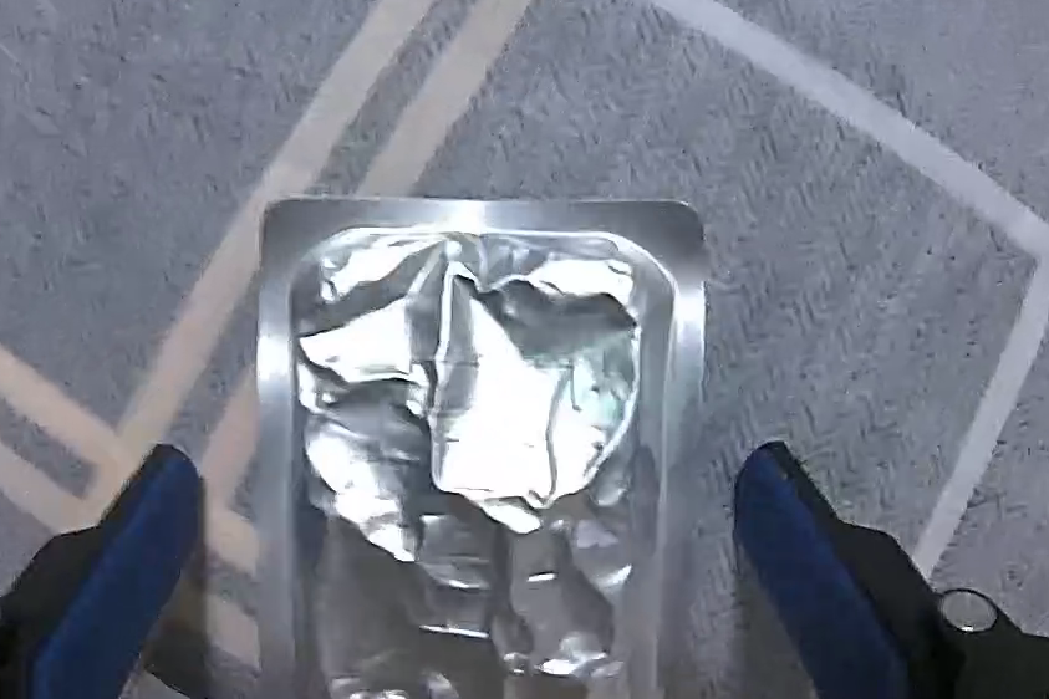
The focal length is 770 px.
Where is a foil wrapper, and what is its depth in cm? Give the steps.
Location: (475, 386)
Edge pixels: (285, 477), (666, 491)
Span in pixels = √((666 − 285)² + (491 − 477)²) = 381 px
Real span ≈ 5.9 cm
Distance from the camera = focal length × real span / span in pixels = 770 × 5.9 / 381 = 11.9 cm
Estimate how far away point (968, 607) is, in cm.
6.8
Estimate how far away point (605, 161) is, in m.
0.122
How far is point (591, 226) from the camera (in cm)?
11.9
